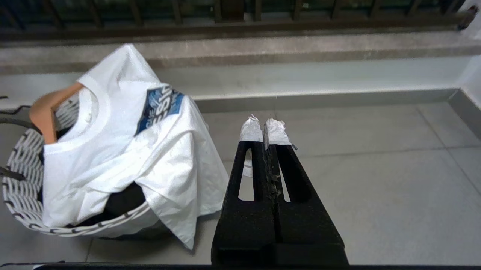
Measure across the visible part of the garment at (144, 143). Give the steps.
True size ≈ 32.5 cm
Edge pixels: (69, 132), (218, 155)
Apparent size = sqrt((218 - 69)^2 + (155 - 132)^2) = 151 px
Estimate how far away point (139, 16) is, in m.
0.752
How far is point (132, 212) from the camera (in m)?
0.391
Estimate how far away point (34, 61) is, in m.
0.747
